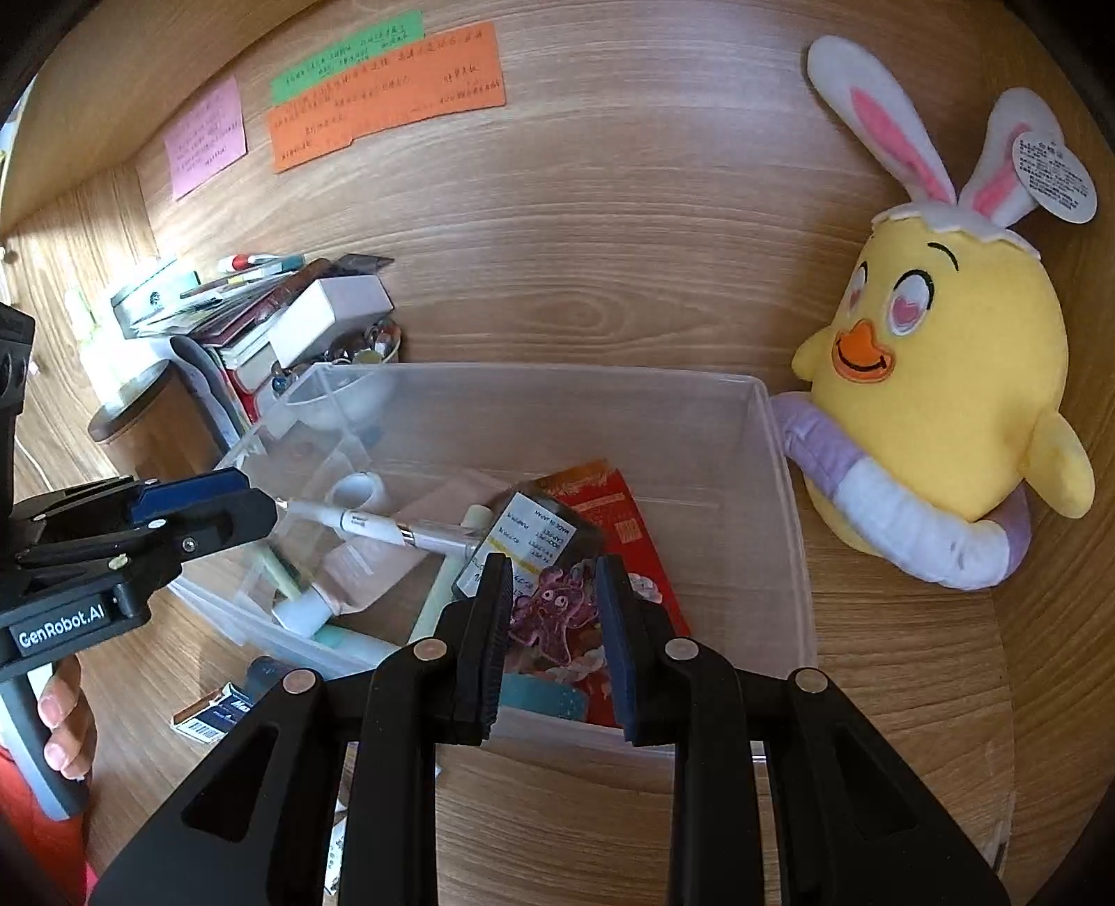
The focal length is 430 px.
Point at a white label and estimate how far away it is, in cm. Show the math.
Pixel: (528, 533)
Edges: (486, 538), (539, 574)
Apparent span = √((539 − 486)² + (574 − 538)²) = 64 px
Real span ≈ 2.3 cm
Distance from the camera = focal length × real span ÷ apparent span = 430 × 2.3 ÷ 64 = 15.5 cm
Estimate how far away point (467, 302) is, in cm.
29.7
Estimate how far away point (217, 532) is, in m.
0.122
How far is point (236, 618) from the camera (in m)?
0.112
